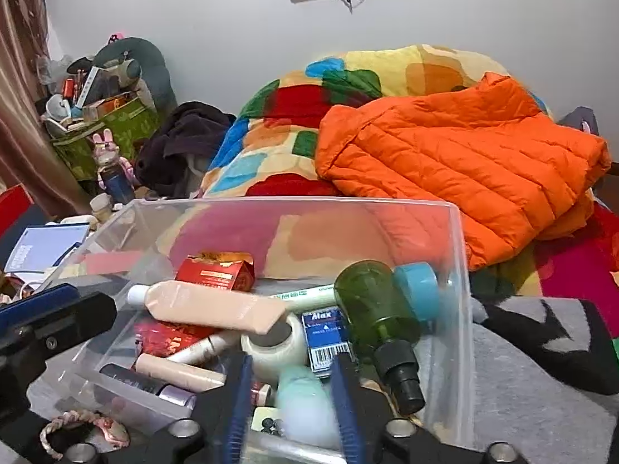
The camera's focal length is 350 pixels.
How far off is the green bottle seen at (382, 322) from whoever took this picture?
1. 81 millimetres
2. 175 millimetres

2

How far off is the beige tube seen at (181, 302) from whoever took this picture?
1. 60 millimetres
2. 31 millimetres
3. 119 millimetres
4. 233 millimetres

4

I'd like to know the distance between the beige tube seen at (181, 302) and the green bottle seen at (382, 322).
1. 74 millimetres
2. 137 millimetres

2

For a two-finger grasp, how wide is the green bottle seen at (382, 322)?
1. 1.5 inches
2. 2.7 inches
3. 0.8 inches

1

